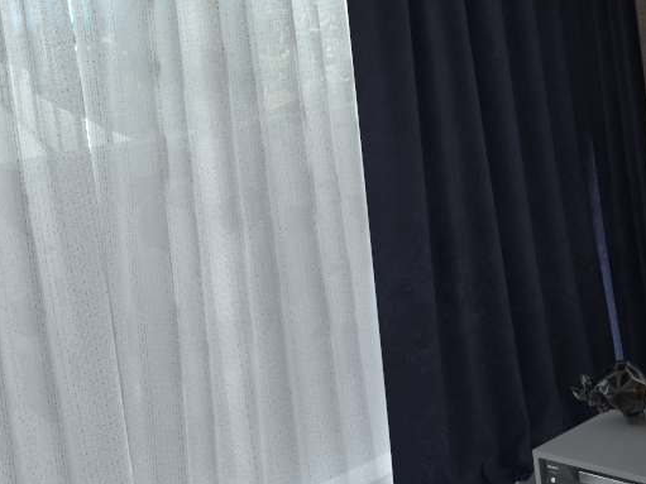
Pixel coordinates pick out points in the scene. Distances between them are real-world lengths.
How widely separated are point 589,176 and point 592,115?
229mm

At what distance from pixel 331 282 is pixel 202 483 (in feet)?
2.25

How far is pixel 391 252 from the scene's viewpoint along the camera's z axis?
3497 millimetres

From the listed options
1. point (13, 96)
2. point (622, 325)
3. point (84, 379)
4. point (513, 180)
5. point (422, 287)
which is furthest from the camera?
point (622, 325)

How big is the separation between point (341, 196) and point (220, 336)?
59 centimetres

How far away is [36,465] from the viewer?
110 inches

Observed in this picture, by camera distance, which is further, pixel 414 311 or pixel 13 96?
pixel 414 311

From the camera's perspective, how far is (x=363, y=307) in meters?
3.49

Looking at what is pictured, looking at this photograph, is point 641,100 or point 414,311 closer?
point 414,311

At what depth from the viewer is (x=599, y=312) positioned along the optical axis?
419cm

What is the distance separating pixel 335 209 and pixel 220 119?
1.67ft

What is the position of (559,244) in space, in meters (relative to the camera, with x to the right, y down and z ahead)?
(0.83, 0.01, 3.98)

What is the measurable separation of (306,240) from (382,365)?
0.52 m

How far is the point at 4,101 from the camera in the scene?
2.60 m

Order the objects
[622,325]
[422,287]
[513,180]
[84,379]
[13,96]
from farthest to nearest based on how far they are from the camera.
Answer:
[622,325] → [513,180] → [422,287] → [84,379] → [13,96]

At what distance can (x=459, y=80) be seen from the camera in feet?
11.9

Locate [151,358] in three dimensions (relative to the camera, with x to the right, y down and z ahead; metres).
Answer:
(-0.45, 0.30, 2.98)

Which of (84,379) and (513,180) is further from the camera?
(513,180)

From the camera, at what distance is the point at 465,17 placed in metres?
3.60

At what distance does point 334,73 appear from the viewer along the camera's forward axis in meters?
3.35

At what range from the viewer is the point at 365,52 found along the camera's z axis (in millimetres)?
3376

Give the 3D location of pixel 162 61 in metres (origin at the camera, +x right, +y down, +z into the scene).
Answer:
(-0.43, -0.48, 2.95)

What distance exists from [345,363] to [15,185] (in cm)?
122
